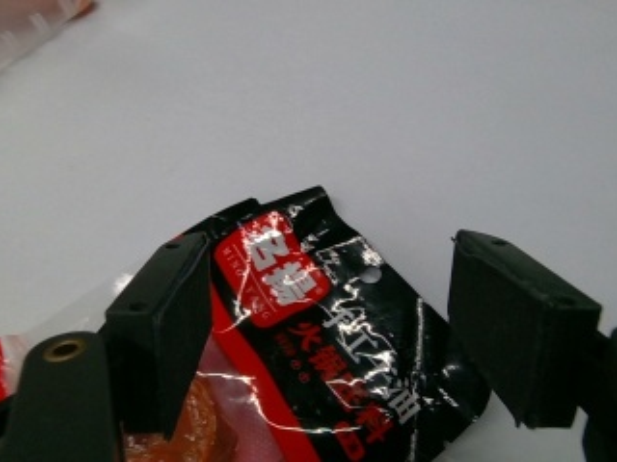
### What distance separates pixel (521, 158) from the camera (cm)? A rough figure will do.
It's roughly 18 cm from the lens.

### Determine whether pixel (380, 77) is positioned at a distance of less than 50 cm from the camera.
Yep.

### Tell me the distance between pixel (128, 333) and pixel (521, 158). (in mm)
Around 176 mm.

